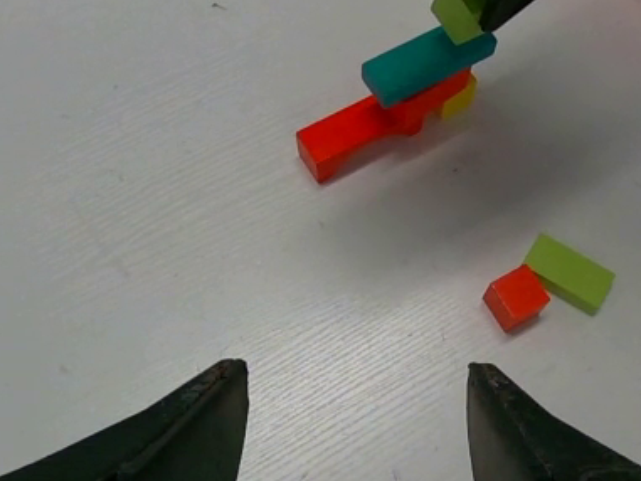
Q1. If the lime green bar at pixel 579,280 were picked up and set down at the yellow block at pixel 463,98, which way would it have moved across the image: left or right?
A1. left

Q2. Is the lime green bar at pixel 579,280 too wide for a parallel gripper with a 1 cm stroke?
A2. yep

Q3. left or right: which way must the orange-red cube at pixel 515,296 shift to be centred horizontally in the frame?
A3. left

Q4. As the frame is displayed, does the orange-red cube at pixel 515,296 sit down or up from the yellow block at pixel 463,98?
A4. down

Q5. Quick check: is the orange-red cube at pixel 515,296 too wide for fingers that open to 5 cm?
A5. nope

Q6. To bring the yellow block at pixel 463,98 over to the lime green bar at pixel 579,280, does the robot need to move it down or up in the image?
A6. down

